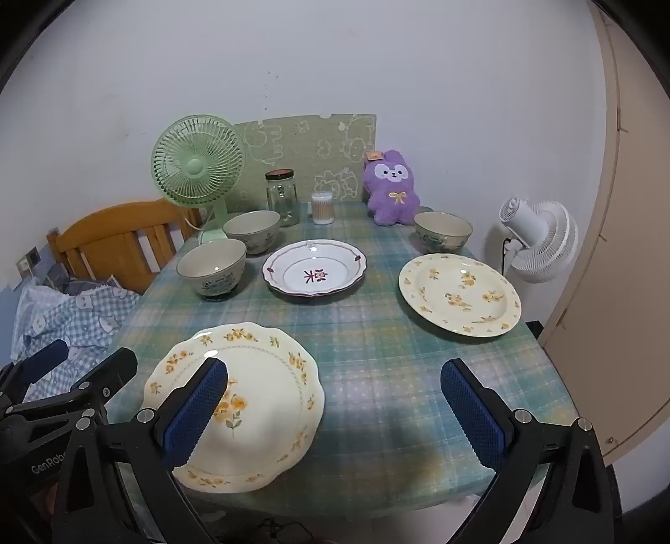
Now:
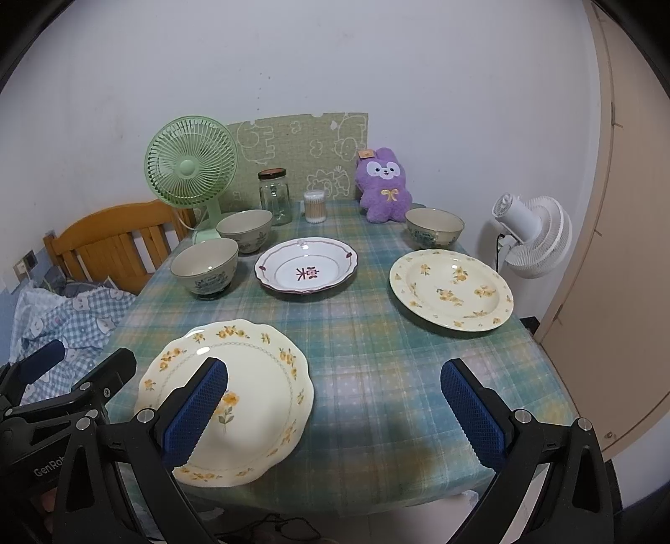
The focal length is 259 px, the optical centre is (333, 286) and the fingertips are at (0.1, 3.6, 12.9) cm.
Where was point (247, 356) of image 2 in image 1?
[255, 359]
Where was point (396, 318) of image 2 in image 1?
[405, 323]
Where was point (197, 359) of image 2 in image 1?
[201, 361]
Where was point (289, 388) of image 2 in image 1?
[299, 393]
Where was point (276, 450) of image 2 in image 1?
[286, 456]
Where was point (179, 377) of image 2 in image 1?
[182, 378]
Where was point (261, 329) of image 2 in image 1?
[270, 332]
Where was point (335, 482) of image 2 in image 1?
[346, 487]
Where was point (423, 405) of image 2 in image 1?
[432, 410]
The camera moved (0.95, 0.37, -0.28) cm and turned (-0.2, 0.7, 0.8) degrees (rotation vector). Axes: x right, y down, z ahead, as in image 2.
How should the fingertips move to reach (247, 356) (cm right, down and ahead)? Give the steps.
Match in image 1: (255, 359)
Lens distortion: small
Without the rotation = (255, 359) rotated by (0.2, -0.7, -0.8) degrees = (253, 359)
Shift in x = 253 - 247 = 6 px, too small to triangulate
Depth by eye ~ 30.0 cm
Right of the camera ~ -10.7 cm
Down from the camera ~ 8.6 cm
Offset = (right, down, depth) - fingertips = (-10.7, 8.6, 30.0) - (0.1, 3.6, 12.9) = (-10.8, 5.0, 17.1) cm
Between the fingers? no
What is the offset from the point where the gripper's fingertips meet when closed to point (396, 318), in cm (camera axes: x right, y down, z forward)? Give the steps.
Match in image 1: (405, 323)
Lens distortion: small
Without the rotation = (405, 323) rotated by (0.2, -0.7, -0.8) degrees = (402, 321)
Shift in x = 402 - 396 = 6 px, too small to triangulate
Depth by eye ~ 36.0 cm
Right of the camera ~ 9.0 cm
Down from the camera ~ 4.6 cm
Offset = (right, down, depth) - fingertips = (9.0, 4.6, 36.0) - (0.1, 3.6, 12.9) = (8.9, 1.0, 23.1) cm
Between the fingers? no
